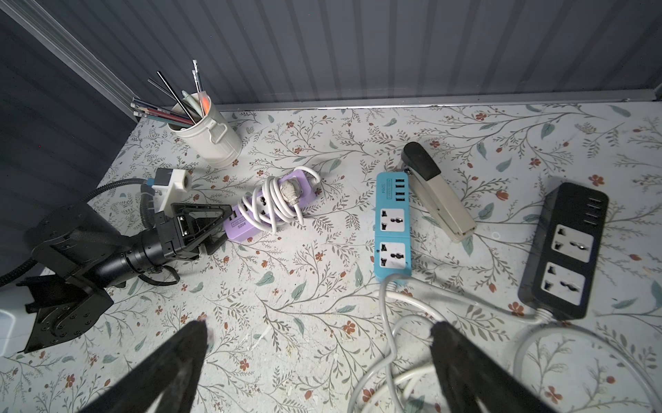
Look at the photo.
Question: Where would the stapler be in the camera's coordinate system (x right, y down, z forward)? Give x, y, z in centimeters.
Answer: [17.4, 1.0, 31.9]

